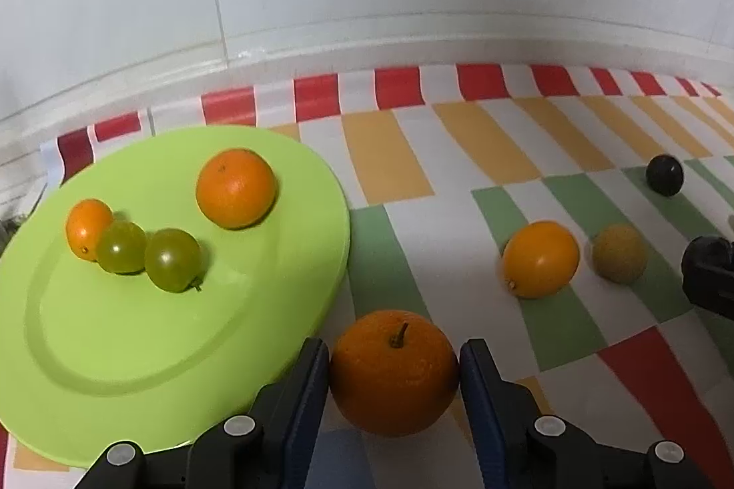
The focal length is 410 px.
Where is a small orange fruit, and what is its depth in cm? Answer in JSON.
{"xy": [89, 227], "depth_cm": 16.9}
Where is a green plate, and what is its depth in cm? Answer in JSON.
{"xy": [84, 352], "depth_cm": 14.4}
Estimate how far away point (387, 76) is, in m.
0.31
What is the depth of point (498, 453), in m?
0.07
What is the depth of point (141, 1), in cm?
22.1
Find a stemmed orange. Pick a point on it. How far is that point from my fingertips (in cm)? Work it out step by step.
Where the fingertips would meet: pixel (393, 352), depth: about 13.1 cm
Stemmed orange: pixel (392, 371), depth: about 11.0 cm
Ahead = object depth - fingertip depth = 11.0 - 13.1 = -2.1 cm
Right of the fingertips: about 0.0 cm
Down from the fingertips: about 0.0 cm
Distance = sqrt(ahead^2 + right^2 + down^2) = sqrt((-2.1)^2 + 0.0^2 + 0.0^2) = 2.1 cm
